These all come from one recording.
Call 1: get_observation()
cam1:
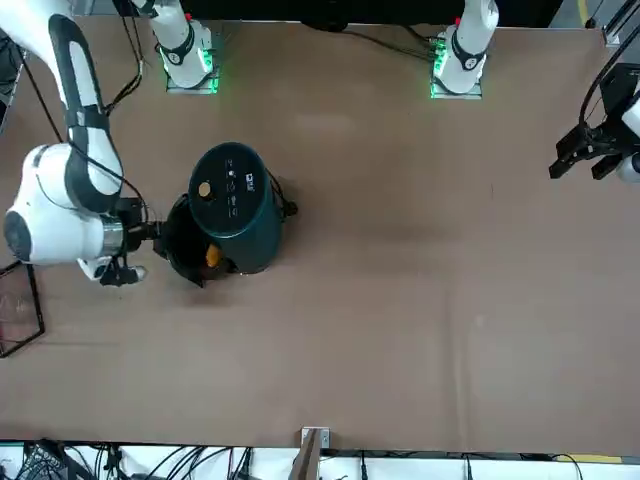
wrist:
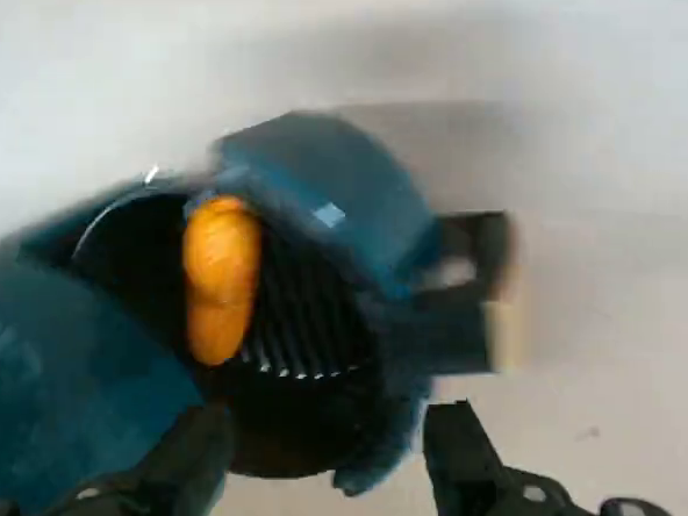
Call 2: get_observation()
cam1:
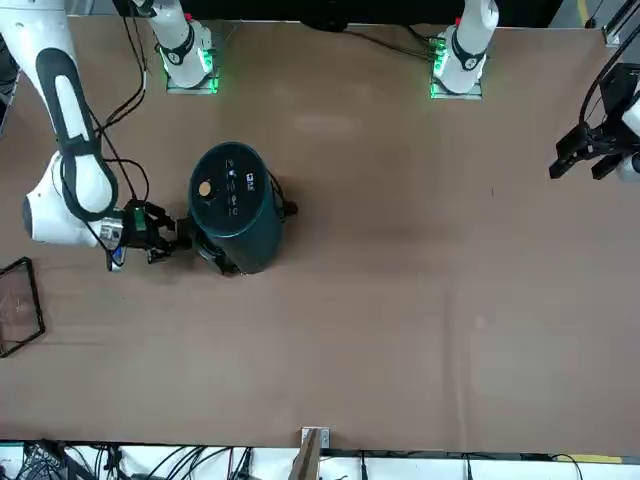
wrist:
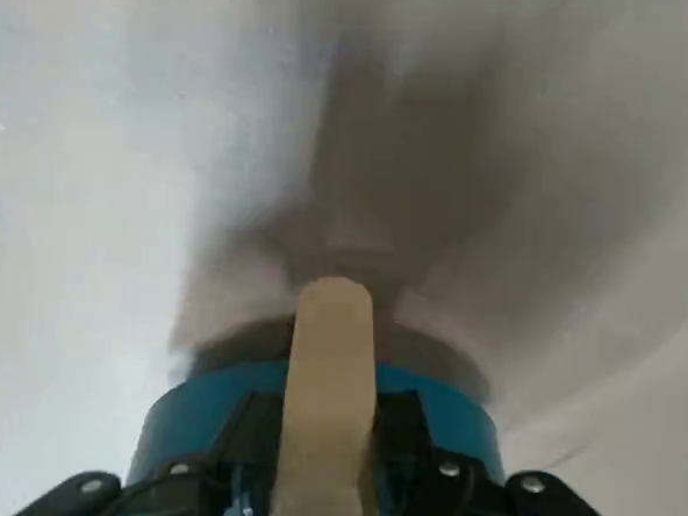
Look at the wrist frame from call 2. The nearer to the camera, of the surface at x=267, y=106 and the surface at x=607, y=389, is the surface at x=267, y=106.
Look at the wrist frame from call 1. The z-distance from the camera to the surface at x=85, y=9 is 31 centimeters.
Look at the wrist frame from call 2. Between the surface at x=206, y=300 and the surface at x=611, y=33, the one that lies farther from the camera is the surface at x=206, y=300.
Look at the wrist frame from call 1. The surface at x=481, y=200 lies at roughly 28 centimeters from the camera.
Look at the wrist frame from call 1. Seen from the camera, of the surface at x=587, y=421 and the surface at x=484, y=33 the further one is the surface at x=587, y=421.
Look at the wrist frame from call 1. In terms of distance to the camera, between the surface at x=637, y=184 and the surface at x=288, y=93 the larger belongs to the surface at x=288, y=93.
